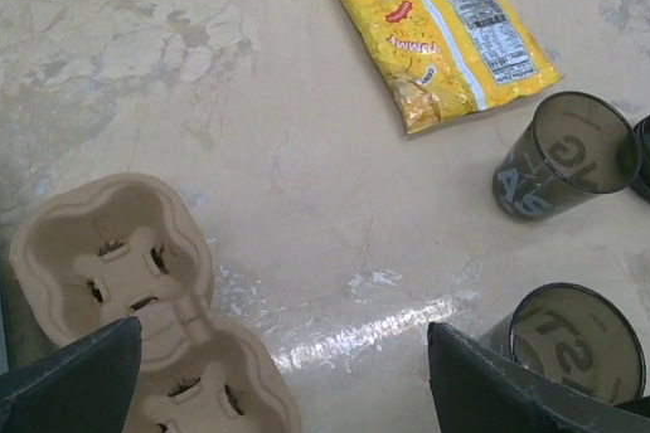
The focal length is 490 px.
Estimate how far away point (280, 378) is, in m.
0.285
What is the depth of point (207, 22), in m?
0.466
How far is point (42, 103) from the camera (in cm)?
41.0
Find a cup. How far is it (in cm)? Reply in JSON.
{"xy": [576, 152], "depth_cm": 42.0}
